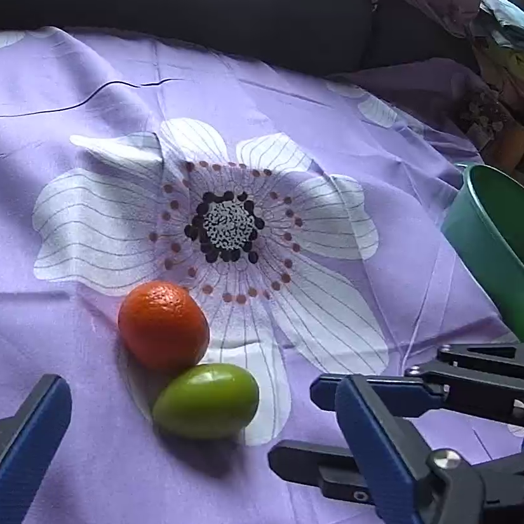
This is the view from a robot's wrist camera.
Which of the green bowl at [516, 232] and the green fruit at [213, 401] is the camera farther from?
Answer:
It's the green bowl.
Is the breadth of the orange at [163, 326] smaller than 1.7 cm?
Answer:
No.
Camera-to-orange at [163, 326] range (cm)? No need to be exact.
Answer:
Roughly 15 cm.
